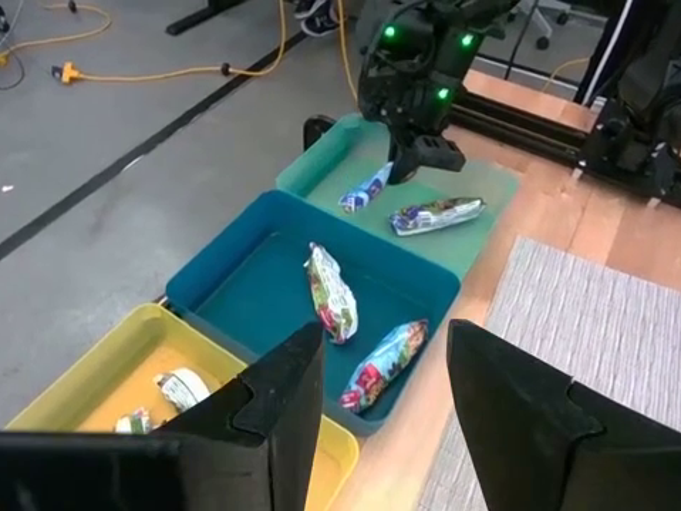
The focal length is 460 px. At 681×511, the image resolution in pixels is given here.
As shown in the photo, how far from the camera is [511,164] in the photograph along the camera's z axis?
0.70m

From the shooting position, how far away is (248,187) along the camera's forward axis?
6.288ft

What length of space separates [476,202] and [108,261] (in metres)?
1.46

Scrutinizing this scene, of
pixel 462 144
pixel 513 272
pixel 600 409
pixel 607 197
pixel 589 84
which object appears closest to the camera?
pixel 600 409

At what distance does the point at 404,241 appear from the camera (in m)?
0.59

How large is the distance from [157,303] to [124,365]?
0.07 m

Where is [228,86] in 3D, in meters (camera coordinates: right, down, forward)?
(-0.591, -0.888, 2.409)

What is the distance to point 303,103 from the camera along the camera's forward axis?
233.0 centimetres

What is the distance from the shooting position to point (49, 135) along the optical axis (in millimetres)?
2098

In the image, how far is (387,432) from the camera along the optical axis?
1.455 ft

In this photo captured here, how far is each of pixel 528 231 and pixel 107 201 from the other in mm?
1721

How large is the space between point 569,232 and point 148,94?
2298 mm

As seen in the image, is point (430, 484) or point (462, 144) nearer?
point (430, 484)

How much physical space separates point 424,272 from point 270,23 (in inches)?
112.64

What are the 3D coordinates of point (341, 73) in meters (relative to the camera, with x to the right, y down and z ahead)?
(0.007, -0.996, 2.529)

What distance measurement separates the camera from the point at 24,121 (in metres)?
2.15

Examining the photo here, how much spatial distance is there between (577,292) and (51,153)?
2.21 meters

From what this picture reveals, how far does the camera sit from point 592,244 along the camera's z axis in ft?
1.99

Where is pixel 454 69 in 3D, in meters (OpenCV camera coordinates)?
(0.120, -0.197, 0.490)

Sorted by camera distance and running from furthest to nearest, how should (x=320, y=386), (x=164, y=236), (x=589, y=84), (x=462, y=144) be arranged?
(x=164, y=236)
(x=589, y=84)
(x=462, y=144)
(x=320, y=386)

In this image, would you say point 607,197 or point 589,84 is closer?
point 607,197

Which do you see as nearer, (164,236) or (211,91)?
(164,236)

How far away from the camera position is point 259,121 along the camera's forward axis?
2.22m
